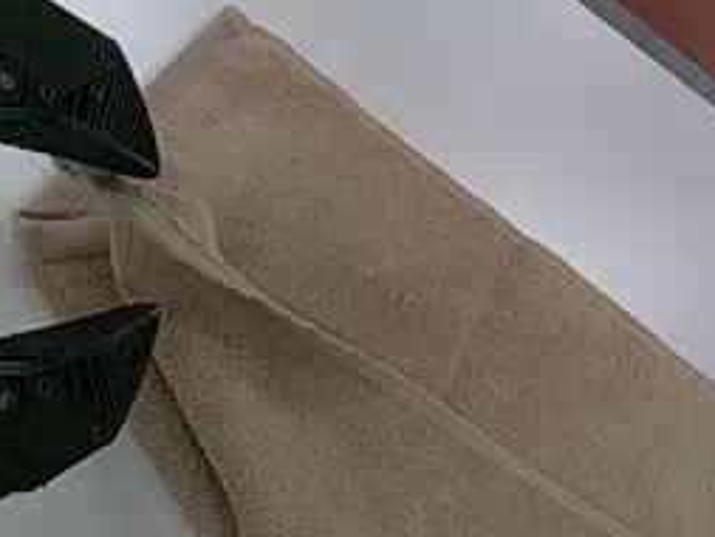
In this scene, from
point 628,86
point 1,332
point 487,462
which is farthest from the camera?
point 628,86

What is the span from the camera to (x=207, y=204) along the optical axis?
0.272 metres

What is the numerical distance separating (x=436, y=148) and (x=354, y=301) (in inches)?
4.25

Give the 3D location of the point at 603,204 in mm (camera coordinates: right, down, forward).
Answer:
(159, -41, 389)

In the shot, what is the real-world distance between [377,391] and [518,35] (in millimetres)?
268

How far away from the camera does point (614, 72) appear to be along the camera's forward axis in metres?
0.441

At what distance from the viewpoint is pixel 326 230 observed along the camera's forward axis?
11.58 inches

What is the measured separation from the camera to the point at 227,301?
0.844 feet

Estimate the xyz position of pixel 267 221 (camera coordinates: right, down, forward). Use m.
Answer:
(-0.041, -0.022, 0.282)

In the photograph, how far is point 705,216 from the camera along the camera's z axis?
1.422 feet

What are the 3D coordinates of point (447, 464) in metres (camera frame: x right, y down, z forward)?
(0.042, 0.090, 0.284)

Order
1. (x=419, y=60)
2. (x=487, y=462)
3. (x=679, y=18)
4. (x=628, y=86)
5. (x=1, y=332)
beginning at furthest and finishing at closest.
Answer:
(x=679, y=18)
(x=628, y=86)
(x=419, y=60)
(x=487, y=462)
(x=1, y=332)

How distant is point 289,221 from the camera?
11.30 inches

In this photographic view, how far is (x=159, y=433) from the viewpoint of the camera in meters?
0.236

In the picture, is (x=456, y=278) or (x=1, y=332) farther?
(x=456, y=278)

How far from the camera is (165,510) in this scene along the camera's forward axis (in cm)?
22.9

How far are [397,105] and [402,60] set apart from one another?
0.033 metres

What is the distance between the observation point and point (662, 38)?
207.7cm

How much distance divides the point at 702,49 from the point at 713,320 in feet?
7.312

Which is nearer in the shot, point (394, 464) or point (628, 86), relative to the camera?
point (394, 464)

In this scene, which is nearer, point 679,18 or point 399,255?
point 399,255

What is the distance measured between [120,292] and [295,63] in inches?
5.97

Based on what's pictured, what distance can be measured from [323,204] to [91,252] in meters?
0.107
